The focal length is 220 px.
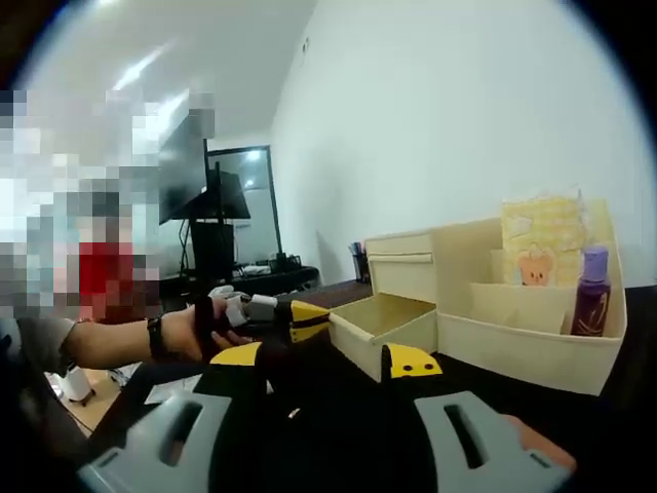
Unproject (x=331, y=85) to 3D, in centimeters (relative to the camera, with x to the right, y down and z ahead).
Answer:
(1.7, -79.8, 86.5)

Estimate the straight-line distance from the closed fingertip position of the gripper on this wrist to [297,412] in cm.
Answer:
10.1

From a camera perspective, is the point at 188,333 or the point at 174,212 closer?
the point at 188,333

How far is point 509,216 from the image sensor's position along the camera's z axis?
0.191 metres

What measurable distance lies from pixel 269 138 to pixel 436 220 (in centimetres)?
246.7

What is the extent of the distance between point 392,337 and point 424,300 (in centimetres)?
7.4

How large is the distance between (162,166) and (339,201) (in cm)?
88.5

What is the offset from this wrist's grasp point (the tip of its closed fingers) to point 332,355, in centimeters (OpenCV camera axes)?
(-0.5, 9.1, 13.6)

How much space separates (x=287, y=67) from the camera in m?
1.336

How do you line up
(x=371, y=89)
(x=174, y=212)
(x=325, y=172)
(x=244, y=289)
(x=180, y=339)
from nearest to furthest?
(x=180, y=339) → (x=371, y=89) → (x=174, y=212) → (x=325, y=172) → (x=244, y=289)

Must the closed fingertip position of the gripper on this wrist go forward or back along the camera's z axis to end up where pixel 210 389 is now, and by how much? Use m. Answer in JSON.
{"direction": "back", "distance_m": 0.070}

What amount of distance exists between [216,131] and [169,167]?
1.796 metres

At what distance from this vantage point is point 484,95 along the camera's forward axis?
281 millimetres

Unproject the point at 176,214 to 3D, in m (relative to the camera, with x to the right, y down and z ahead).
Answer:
(-0.621, -0.131, 0.725)

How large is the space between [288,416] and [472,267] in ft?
0.873

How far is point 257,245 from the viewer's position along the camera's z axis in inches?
98.73

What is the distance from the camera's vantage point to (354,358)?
226 millimetres

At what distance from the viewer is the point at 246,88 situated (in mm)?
1498

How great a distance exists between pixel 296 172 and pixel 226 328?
150.9 cm

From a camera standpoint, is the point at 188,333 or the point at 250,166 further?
the point at 250,166

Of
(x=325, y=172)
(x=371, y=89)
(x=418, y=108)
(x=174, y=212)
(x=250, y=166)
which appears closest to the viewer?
(x=418, y=108)

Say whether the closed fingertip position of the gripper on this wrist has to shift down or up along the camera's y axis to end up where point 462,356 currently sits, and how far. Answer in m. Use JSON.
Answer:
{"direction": "down", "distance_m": 0.063}

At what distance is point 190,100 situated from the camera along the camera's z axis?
1.366 metres

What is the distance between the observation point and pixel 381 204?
2.369 feet

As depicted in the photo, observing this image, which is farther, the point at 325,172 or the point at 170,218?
the point at 325,172

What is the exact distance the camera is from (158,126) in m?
1.428

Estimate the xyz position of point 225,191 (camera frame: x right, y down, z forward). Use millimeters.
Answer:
(-628, -335, 1199)
